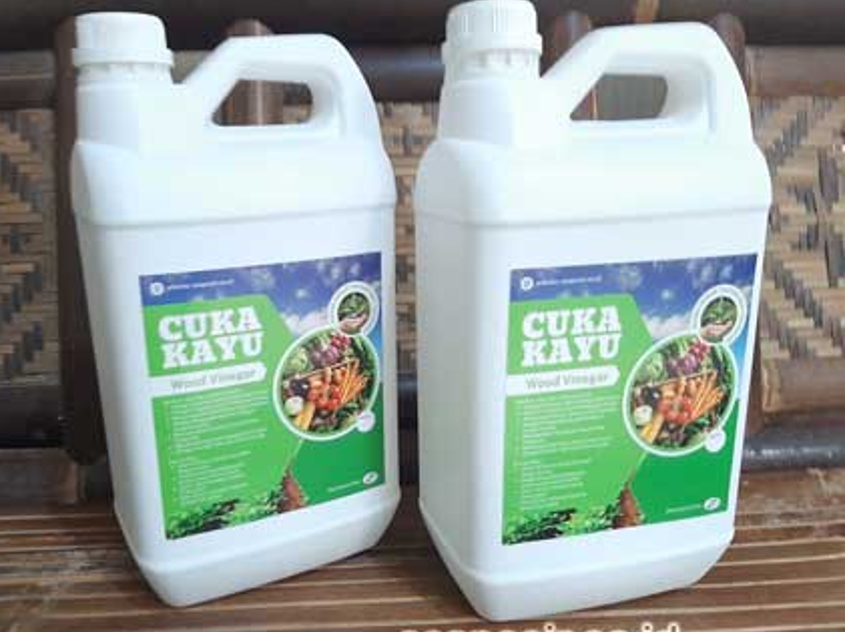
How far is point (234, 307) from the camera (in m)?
0.380
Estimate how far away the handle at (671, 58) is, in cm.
38.2
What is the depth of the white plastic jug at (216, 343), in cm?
43.5
